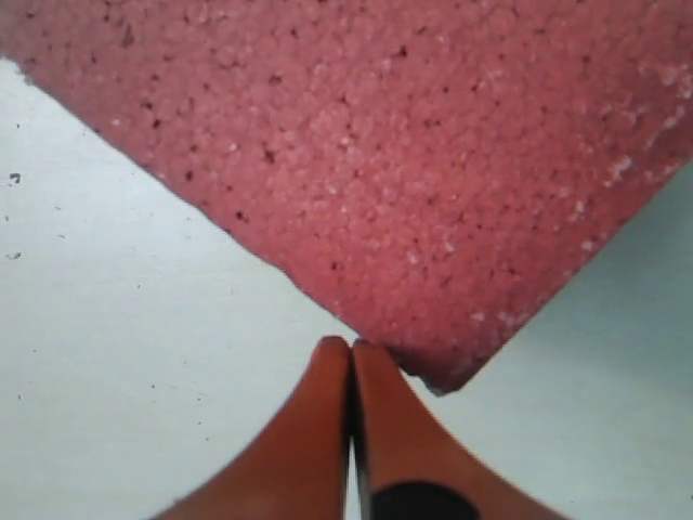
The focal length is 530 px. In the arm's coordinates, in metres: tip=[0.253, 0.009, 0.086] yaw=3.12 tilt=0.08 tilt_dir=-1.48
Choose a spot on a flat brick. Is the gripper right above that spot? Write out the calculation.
Flat brick: pixel (378, 163)
Spot straight below the gripper: (350, 250)
Offset right in the image ≈ 0.005 m
Offset up in the image ≈ 0.047 m
Image right, in the arm's axes = (cos(yaw), sin(yaw)) = (cos(3.12), sin(3.12)) = (-1.000, 0.022)
Image up, in the arm's axes = (-sin(yaw), cos(yaw)) = (-0.022, -1.000)
Move = offset right × image right + offset up × image up = 0.005 × (-1.000, 0.022) + 0.047 × (-0.022, -1.000) = (-0.006, -0.047) m
New position = tip + move = (0.253, 0.009) + (-0.006, -0.047) = (0.247, -0.038) m
Distance to move = √((-0.006)² + (-0.047)²) = 0.047 m
Lined up (within 0.02 m)? 0.047 ≥ 0.02, so no
